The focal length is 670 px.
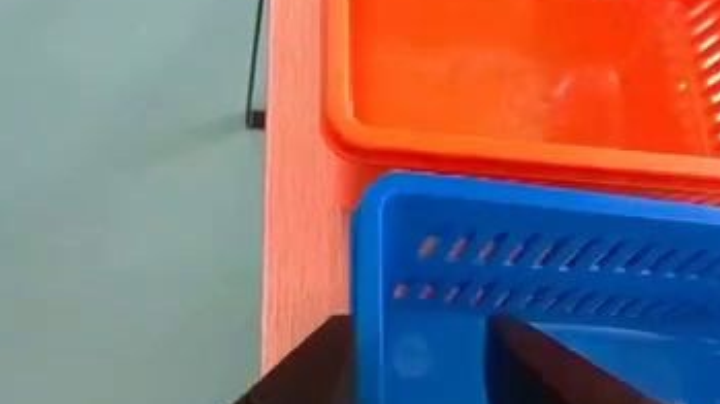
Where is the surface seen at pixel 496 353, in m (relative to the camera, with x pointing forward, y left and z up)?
(0.100, -0.020, -0.023)

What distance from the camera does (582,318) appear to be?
0.179 meters

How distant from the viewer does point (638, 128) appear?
22.6 cm

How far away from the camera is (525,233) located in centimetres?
14.3

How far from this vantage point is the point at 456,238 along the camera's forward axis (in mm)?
144

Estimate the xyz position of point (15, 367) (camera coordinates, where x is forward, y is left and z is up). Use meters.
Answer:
(0.295, 0.151, -0.073)

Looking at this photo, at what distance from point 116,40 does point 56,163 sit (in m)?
0.078

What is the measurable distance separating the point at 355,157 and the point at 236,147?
0.226 metres

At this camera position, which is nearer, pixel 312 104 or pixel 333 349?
pixel 333 349

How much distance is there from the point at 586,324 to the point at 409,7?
0.117 meters

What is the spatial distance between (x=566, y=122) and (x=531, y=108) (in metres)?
0.013

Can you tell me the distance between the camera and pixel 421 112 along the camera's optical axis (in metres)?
0.214

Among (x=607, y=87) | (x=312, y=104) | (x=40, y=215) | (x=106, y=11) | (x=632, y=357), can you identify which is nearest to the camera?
(x=632, y=357)

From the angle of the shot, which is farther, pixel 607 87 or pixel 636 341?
pixel 607 87

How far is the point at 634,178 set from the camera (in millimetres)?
151

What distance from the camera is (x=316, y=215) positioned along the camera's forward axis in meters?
0.196

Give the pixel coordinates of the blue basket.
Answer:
[667,384]

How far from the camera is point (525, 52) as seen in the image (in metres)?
0.231
